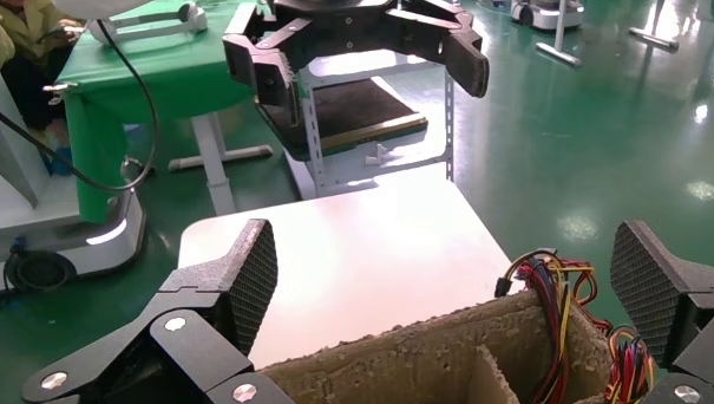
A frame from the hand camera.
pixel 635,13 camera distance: 461.6 centimeters
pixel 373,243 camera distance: 98.7 centimeters
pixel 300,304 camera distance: 86.9 centimeters
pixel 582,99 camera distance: 305.5 centimeters
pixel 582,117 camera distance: 284.7 centimeters
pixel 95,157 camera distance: 137.0 centimeters
